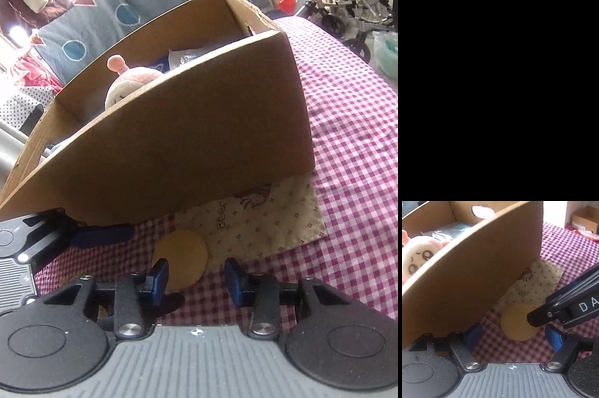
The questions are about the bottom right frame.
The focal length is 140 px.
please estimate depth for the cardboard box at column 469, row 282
13 cm

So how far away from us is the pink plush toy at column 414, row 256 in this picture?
17 cm

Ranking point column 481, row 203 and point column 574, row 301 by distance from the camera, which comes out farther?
point column 481, row 203

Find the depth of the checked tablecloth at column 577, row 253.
22 cm

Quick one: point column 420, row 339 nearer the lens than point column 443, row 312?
yep

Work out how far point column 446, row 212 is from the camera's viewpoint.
29 cm

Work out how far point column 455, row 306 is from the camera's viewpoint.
13 cm

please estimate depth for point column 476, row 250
11 cm

